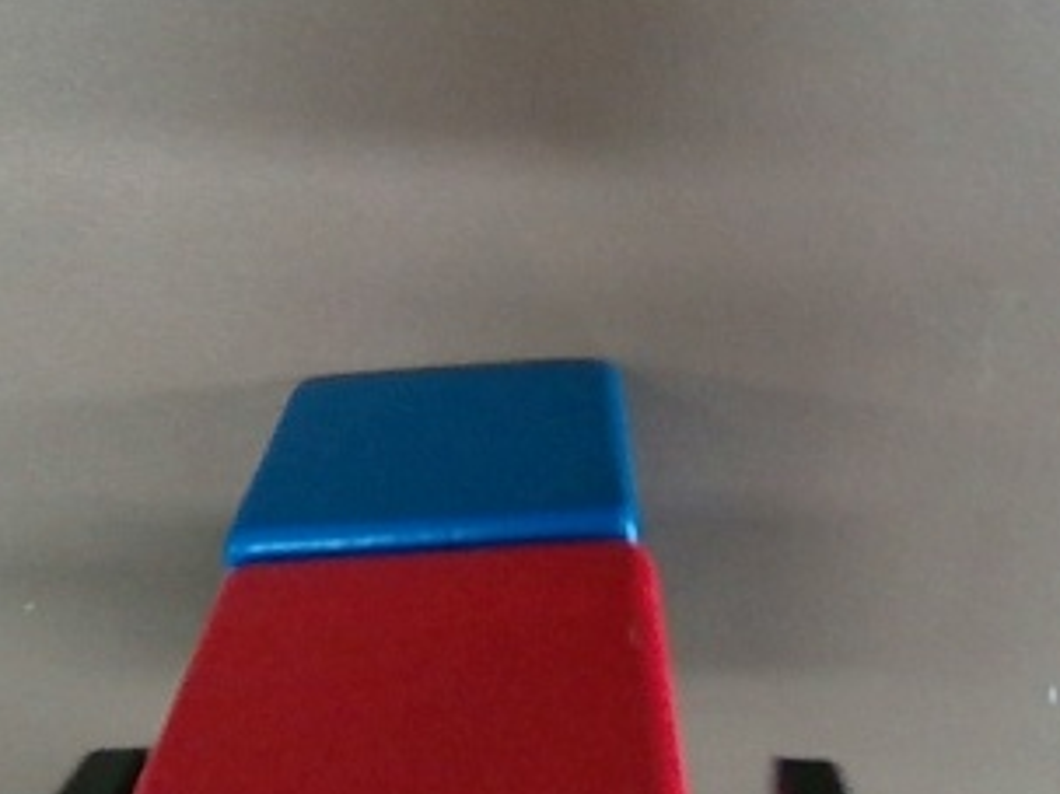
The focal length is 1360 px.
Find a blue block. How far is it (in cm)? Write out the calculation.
Pixel: (442, 459)
Opposite edges: (257, 473), (631, 447)
Apparent span = √((631 − 257)² + (473 − 447)²) = 375 px
True span ≈ 4.9 cm
Depth = focal length × true span / apparent span = 1360 × 4.9 / 375 = 17.8 cm
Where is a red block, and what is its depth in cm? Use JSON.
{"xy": [432, 774], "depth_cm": 12.1}
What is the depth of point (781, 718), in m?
0.226
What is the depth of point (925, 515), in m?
0.213
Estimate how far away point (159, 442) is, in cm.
20.7
